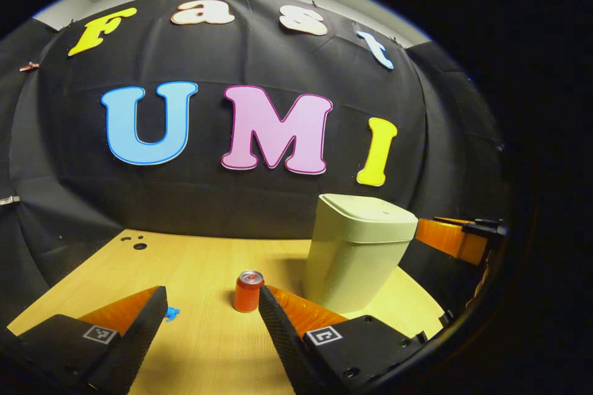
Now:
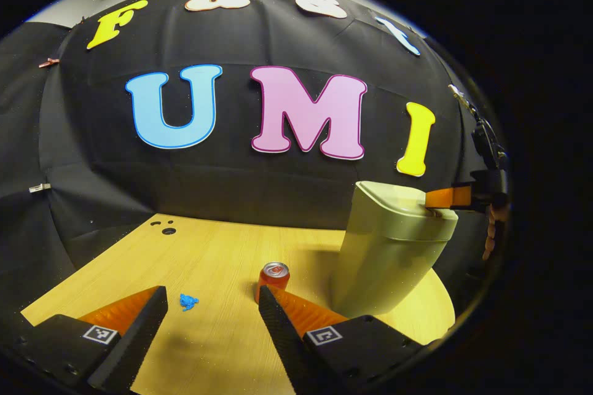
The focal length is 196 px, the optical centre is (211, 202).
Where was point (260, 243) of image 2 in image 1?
[231, 255]
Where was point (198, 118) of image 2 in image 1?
[171, 135]
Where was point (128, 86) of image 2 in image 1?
[104, 99]
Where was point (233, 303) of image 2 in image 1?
[214, 311]
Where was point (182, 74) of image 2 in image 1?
[159, 89]
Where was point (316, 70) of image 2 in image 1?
[286, 90]
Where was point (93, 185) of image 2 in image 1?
[63, 199]
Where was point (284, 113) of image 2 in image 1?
[253, 131]
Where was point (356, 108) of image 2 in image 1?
[321, 126]
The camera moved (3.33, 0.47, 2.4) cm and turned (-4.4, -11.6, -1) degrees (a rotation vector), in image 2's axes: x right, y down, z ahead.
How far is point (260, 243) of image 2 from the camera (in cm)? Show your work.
Match in image 1: (231, 255)
Lens distortion: too large to triangulate
Depth ≈ 63.1 cm
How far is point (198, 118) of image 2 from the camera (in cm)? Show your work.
Match in image 1: (171, 135)
Lens distortion: too large to triangulate
Depth ≈ 55.4 cm
